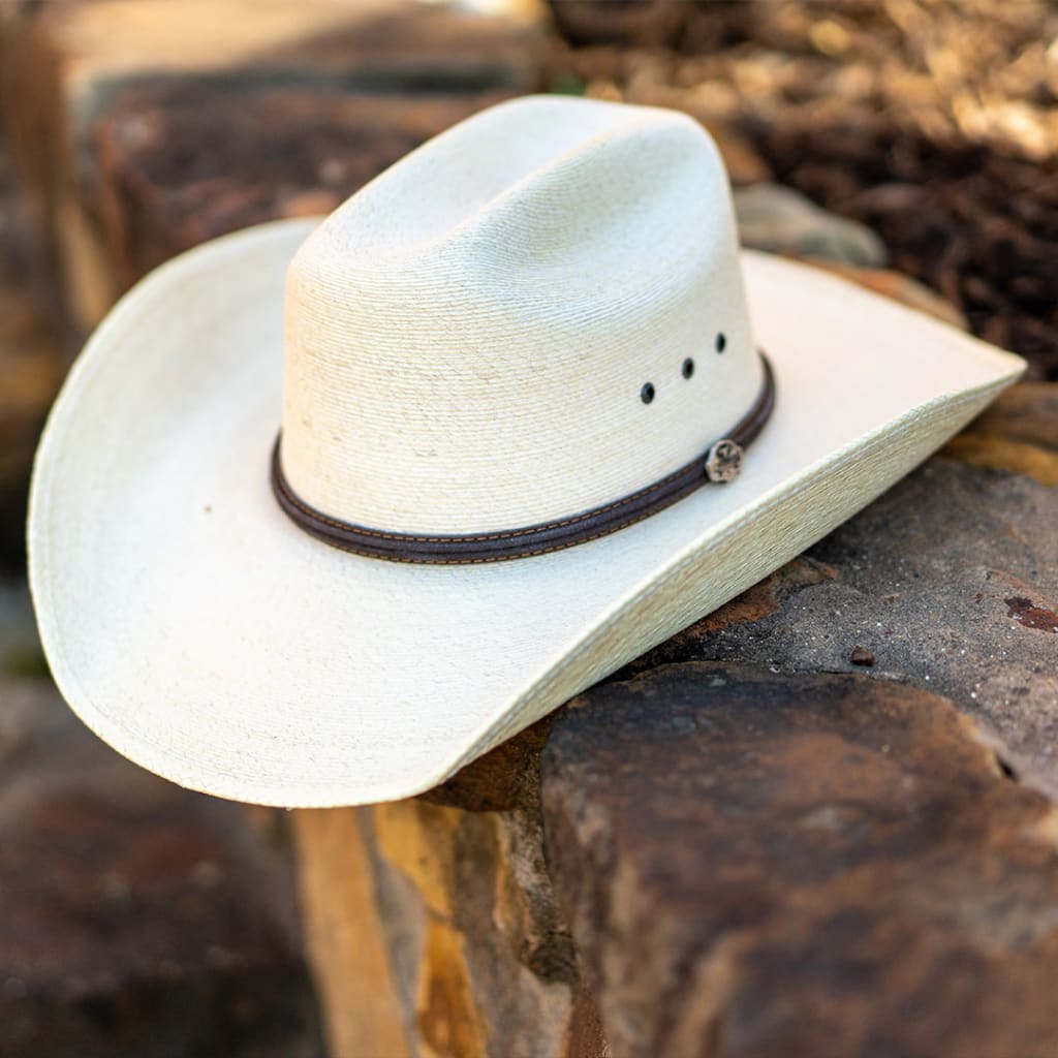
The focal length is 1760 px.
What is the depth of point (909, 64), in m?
1.211
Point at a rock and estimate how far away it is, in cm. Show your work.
Location: (241, 158)
Endpoints: (98, 192), (498, 97)
Apparent span = √((498 - 98)² + (192 - 97)²) = 411 px
True span ≈ 25.0 cm
Depth = focal length × true span / apparent span = 1760 × 25.0 / 411 = 107.1 cm
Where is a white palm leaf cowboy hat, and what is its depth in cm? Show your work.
Location: (458, 453)
Endpoints: (43, 623), (932, 319)
Apparent span = √((932 - 43)² + (623 - 319)²) = 940 px
True span ≈ 32.6 cm
Depth = focal length × true span / apparent span = 1760 × 32.6 / 940 = 61.0 cm
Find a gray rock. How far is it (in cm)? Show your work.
Location: (803, 227)
Endpoints: (735, 205), (888, 257)
Apparent span = √((888 - 735)² + (257 - 205)²) = 162 px
True span ≈ 8.9 cm
Depth = focal length × true span / apparent span = 1760 × 8.9 / 162 = 96.7 cm
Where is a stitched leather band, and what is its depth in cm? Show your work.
Location: (534, 534)
Endpoints: (306, 530), (738, 467)
Apparent span = √((738 - 306)² + (530 - 467)²) = 437 px
True span ≈ 15.2 cm
Depth = focal length × true span / apparent span = 1760 × 15.2 / 437 = 61.2 cm
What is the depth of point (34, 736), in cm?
120.4
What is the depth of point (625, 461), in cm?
60.6
